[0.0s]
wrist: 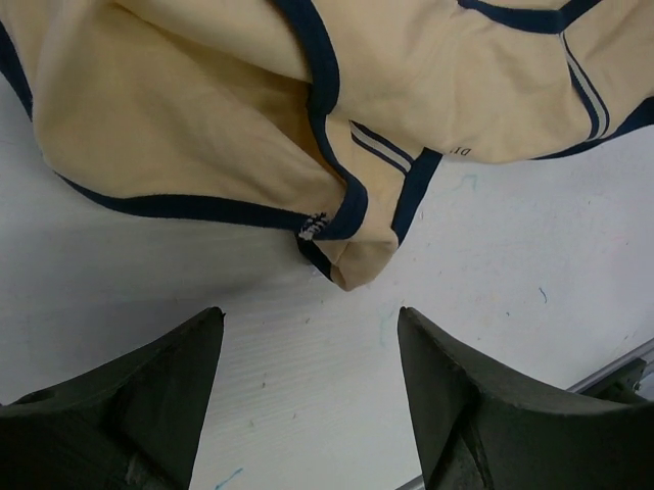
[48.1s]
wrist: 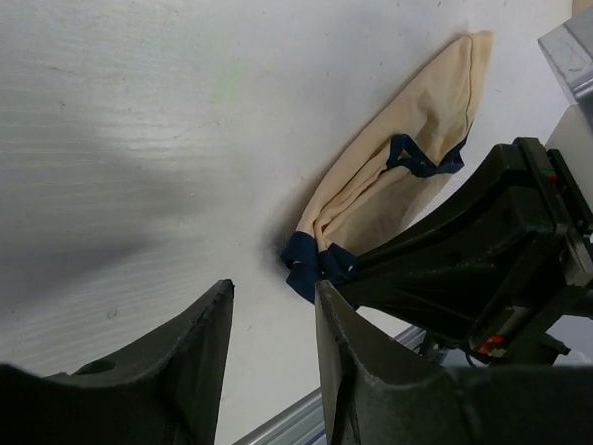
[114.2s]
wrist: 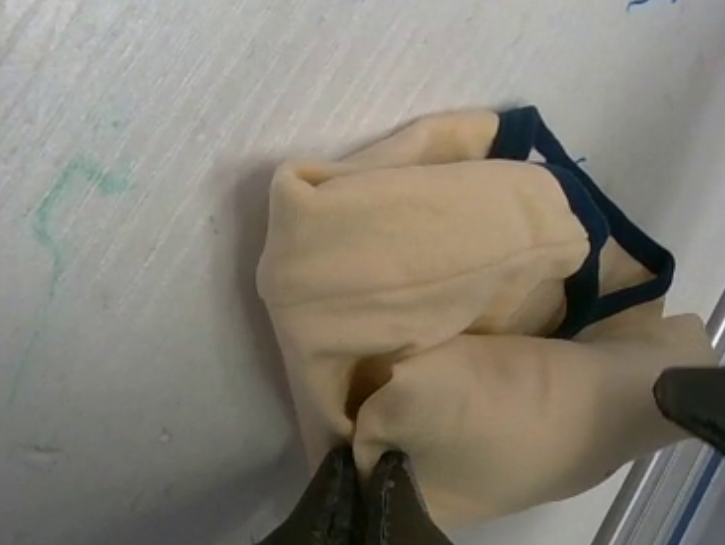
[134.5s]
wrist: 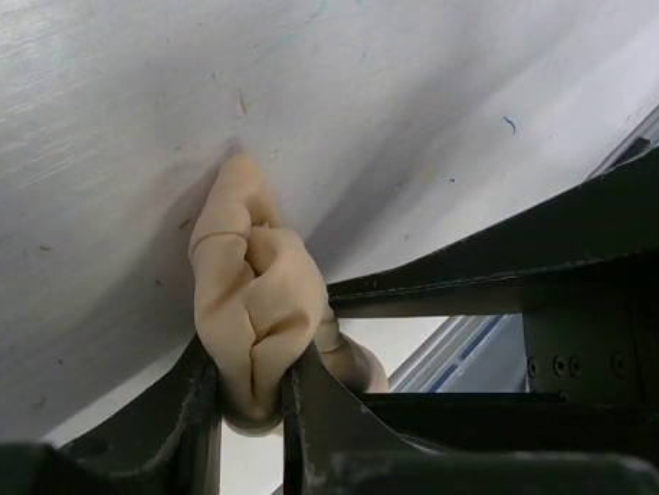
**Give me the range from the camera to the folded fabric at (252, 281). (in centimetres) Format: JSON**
{"value_cm": 11.1}

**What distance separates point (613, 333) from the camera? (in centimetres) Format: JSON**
{"value_cm": 14.1}

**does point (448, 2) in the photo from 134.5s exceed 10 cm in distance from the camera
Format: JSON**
{"value": true}

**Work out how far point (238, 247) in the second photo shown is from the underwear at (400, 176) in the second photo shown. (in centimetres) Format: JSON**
{"value_cm": 11.6}

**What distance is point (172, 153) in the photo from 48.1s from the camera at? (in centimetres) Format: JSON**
{"value_cm": 14.7}

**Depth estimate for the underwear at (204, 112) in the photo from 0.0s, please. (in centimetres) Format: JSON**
{"value_cm": 11.1}

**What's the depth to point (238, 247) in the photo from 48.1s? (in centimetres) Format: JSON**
{"value_cm": 19.4}

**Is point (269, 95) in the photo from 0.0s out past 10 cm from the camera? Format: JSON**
{"value": true}

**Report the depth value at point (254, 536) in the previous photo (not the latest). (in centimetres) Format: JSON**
{"value_cm": 14.6}

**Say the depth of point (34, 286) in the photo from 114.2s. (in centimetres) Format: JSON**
{"value_cm": 10.6}

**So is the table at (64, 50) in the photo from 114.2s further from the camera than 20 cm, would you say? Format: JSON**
{"value": false}

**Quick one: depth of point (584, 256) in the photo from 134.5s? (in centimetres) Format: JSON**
{"value_cm": 11.9}

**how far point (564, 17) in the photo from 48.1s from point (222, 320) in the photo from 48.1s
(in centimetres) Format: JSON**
{"value_cm": 47.0}

